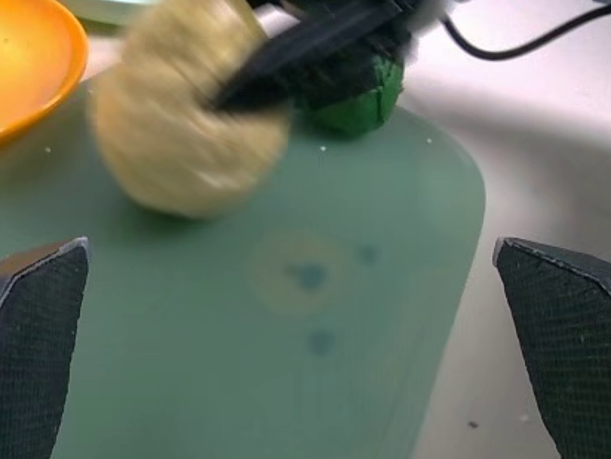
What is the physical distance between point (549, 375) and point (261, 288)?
0.14 m

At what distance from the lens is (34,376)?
2.95 inches

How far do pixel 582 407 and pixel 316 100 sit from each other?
0.444 ft

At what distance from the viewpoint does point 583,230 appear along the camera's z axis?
299mm

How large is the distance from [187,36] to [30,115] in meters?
0.09

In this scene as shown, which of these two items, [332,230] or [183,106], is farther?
[332,230]

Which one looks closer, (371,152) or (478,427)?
(478,427)

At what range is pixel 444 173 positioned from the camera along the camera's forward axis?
0.31m

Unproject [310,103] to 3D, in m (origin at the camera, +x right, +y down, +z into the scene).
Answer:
(0.001, -0.042, 0.195)

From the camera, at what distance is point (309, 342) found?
0.678ft

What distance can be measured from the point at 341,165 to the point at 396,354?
4.22 inches

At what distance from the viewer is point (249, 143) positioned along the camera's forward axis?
0.19m

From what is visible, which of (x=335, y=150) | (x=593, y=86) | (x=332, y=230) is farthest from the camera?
(x=593, y=86)

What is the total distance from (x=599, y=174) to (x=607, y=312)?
299 mm

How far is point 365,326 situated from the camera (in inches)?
8.60

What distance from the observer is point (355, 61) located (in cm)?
19.6

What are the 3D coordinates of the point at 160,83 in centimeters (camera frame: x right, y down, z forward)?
(-4.7, -4.8, 18.7)

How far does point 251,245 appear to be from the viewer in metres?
0.23

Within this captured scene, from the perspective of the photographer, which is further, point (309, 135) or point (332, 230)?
point (309, 135)

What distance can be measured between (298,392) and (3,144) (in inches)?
6.50

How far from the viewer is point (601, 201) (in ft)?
1.07

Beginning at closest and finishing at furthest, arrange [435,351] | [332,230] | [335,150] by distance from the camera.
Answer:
[435,351] < [332,230] < [335,150]

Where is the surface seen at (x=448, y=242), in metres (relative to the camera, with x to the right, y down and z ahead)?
(0.062, 0.006, 0.265)
